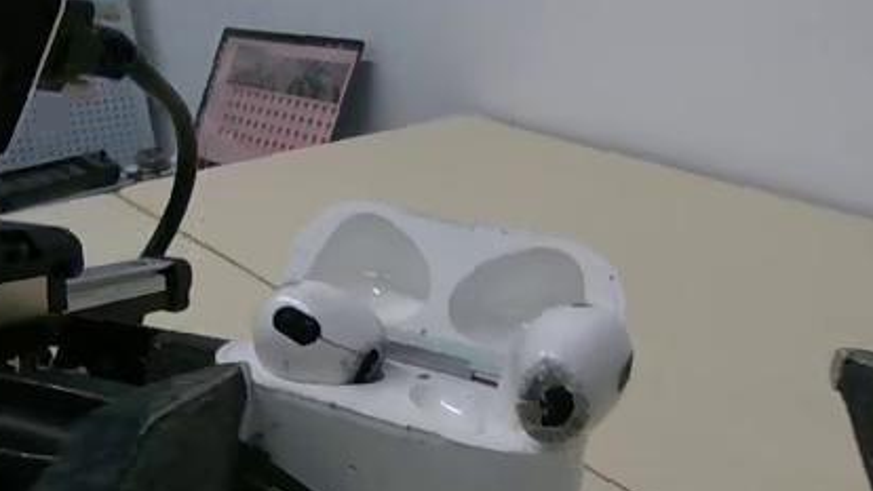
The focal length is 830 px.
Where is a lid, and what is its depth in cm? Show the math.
Pixel: (454, 289)
Edges: (443, 353), (468, 223)
Span in pixels = sqrt((468 - 443)^2 + (353 - 223)^2) = 132 px
Physical span ≈ 2.1 cm
Depth = focal length * physical span / span in pixels = 830 * 2.1 / 132 = 13.2 cm
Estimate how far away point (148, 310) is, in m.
0.180
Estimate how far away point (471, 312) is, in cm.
12.3
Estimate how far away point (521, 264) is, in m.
0.126
